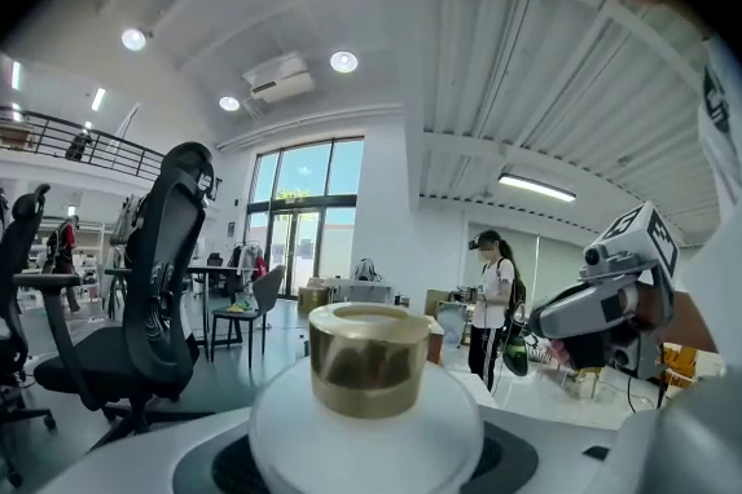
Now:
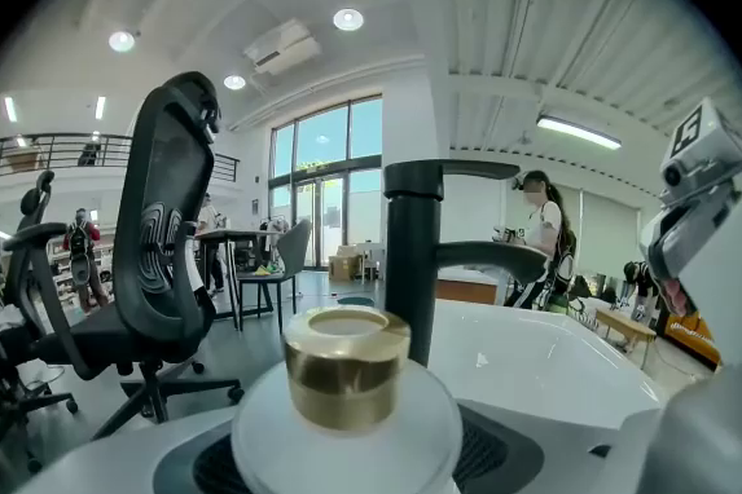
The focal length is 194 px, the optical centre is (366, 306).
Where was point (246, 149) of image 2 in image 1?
[230, 170]
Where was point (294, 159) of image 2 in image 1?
[275, 187]
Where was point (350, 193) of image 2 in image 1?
[324, 227]
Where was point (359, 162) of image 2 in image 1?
[336, 199]
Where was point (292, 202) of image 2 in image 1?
[268, 229]
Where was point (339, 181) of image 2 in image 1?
[316, 215]
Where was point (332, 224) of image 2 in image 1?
[304, 255]
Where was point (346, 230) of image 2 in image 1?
[317, 263]
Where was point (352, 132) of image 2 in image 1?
[333, 169]
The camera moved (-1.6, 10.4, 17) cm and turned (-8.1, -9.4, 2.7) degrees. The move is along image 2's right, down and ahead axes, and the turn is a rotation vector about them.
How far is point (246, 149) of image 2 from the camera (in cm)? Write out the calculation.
In image 1: (230, 170)
Lens distortion: too large to triangulate
Depth ≈ 417.5 cm
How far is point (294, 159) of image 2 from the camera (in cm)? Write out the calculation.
In image 1: (275, 187)
Lens distortion: too large to triangulate
Depth ≈ 404.8 cm
